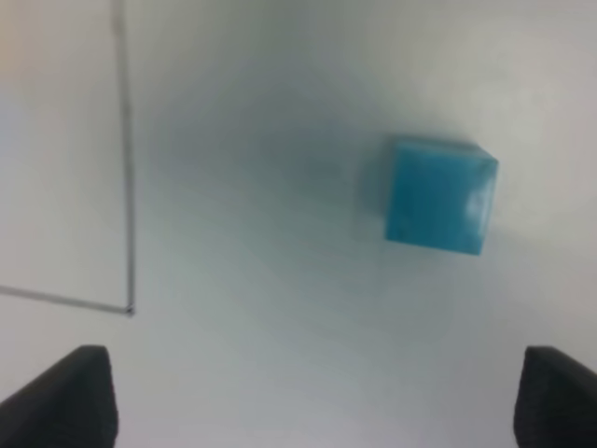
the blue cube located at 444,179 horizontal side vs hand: right
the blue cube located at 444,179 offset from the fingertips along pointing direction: 14.4 centimeters
